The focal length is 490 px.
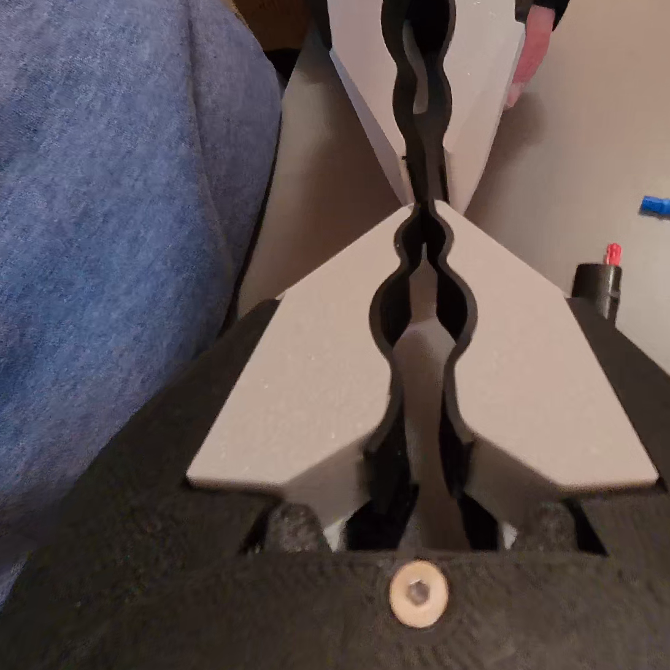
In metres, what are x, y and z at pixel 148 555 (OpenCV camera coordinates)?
(-0.020, 0.023, 0.066)

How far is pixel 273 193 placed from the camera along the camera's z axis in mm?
244

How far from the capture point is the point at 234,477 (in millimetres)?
71

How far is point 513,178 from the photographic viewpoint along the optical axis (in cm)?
19.0

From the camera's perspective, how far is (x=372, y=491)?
0.079 m

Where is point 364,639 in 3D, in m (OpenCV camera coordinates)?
(0.004, 0.027, 0.052)

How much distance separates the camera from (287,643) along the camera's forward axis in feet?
0.174

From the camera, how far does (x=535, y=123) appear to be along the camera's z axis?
195 mm

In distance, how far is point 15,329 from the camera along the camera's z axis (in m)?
0.168

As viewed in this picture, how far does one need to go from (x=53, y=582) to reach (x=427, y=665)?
0.042 metres

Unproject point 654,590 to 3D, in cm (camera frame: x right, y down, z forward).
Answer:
(3.3, 2.5, 5.0)

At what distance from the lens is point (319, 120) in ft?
0.820

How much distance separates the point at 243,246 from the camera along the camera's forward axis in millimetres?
231
